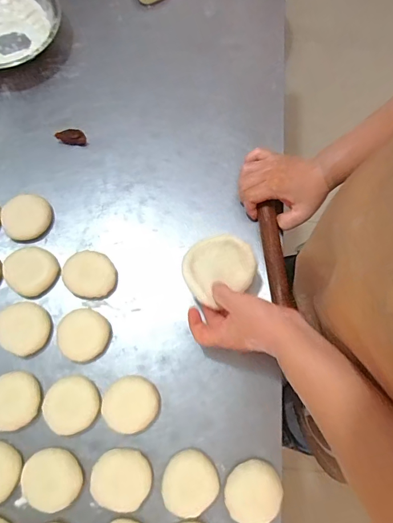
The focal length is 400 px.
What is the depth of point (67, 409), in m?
0.497
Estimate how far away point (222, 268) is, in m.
0.501
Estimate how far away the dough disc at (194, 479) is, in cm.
48.2
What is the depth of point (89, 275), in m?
0.546
